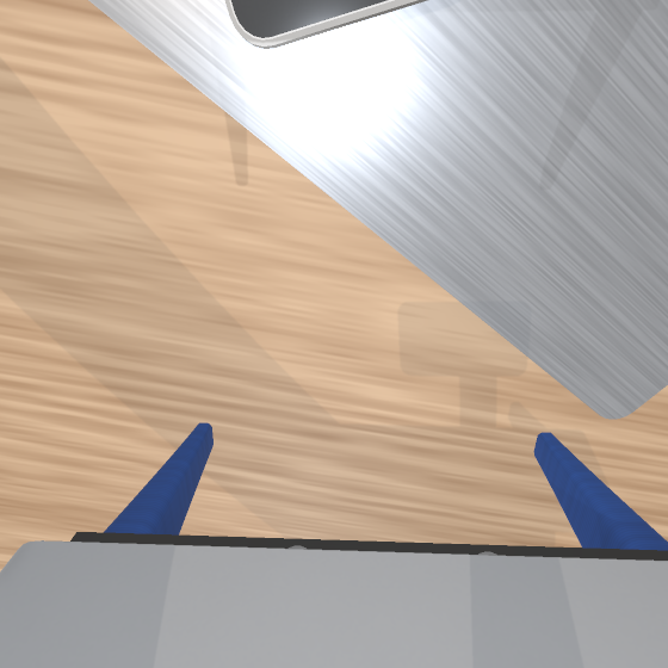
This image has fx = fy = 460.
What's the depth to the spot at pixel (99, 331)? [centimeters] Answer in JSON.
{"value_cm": 18.9}
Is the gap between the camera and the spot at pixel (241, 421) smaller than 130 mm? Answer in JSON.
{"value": false}
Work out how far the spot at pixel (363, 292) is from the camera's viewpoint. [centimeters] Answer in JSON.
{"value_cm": 18.1}
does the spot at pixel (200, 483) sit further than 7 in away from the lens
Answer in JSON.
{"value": true}
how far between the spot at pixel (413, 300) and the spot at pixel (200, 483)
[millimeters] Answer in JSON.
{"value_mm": 136}
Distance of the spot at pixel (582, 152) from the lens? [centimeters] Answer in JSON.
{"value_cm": 15.8}
